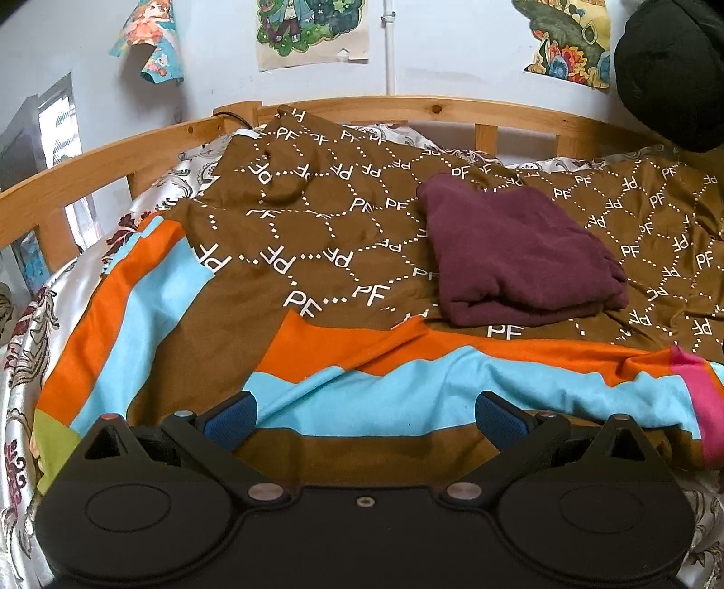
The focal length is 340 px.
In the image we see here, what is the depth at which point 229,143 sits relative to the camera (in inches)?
17.62

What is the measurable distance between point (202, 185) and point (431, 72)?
0.547 meters

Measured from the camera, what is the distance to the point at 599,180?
46.6 centimetres

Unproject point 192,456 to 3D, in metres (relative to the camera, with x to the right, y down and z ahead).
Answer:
(-0.042, 0.035, 0.068)

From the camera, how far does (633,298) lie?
1.034 feet

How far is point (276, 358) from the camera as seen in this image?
0.242 meters

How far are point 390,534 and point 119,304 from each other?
0.737 ft

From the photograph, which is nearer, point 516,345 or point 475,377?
point 475,377

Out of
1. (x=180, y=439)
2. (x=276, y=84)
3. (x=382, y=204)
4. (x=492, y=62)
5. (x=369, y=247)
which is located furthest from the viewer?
(x=276, y=84)

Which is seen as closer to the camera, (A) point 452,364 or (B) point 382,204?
(A) point 452,364

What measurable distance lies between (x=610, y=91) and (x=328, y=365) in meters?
0.885

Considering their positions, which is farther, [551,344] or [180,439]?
[551,344]

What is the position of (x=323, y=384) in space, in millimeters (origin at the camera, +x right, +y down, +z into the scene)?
(-29, 49, 221)

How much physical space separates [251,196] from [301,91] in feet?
1.559

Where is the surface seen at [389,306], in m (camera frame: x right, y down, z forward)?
(0.021, -0.005, 0.310)

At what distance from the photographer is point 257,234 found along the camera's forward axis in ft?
1.049

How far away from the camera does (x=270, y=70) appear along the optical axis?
0.615 meters

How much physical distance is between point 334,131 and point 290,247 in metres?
0.282

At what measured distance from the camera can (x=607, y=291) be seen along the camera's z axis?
25.7cm

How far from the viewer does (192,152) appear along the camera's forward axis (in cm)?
49.7

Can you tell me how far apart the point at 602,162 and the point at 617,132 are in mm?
124

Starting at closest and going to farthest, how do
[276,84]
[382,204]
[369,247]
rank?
1. [369,247]
2. [382,204]
3. [276,84]

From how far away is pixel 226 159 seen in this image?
16.69 inches
